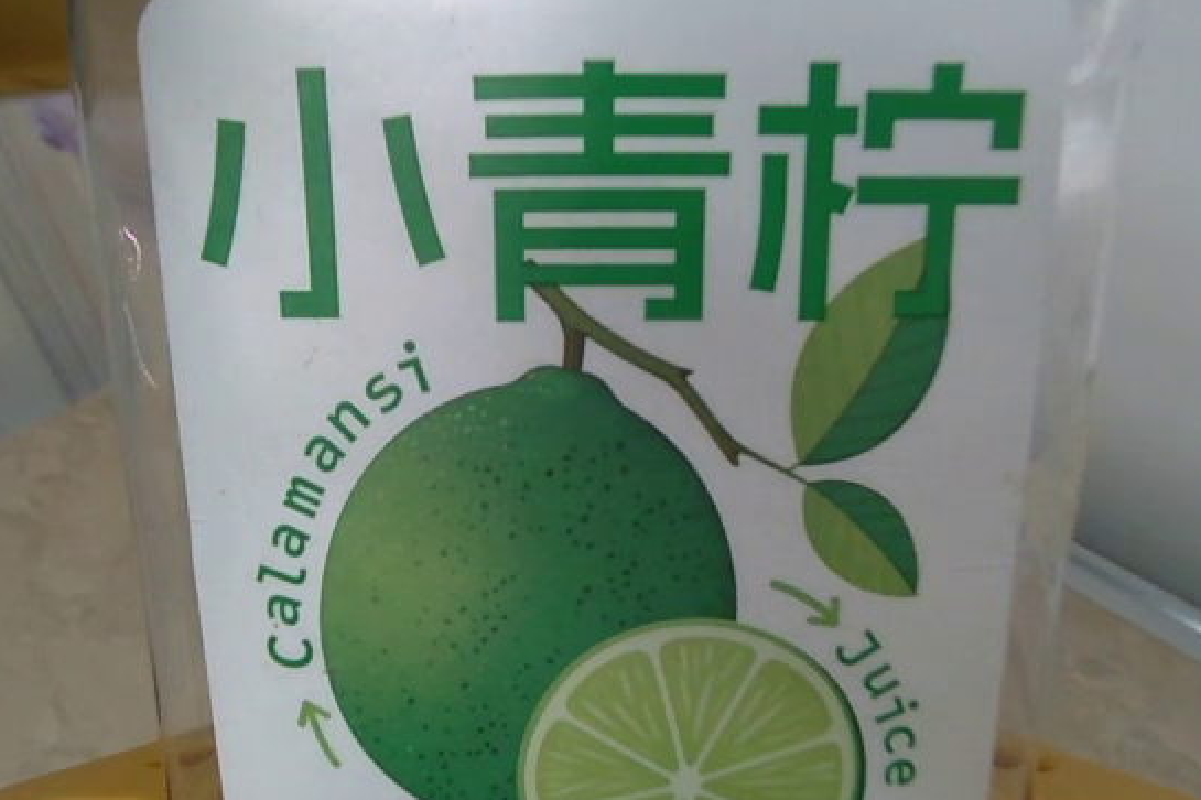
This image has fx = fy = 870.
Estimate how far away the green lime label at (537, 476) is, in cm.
5.4
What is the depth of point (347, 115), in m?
0.050
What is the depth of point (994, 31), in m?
0.047
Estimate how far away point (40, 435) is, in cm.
63.6
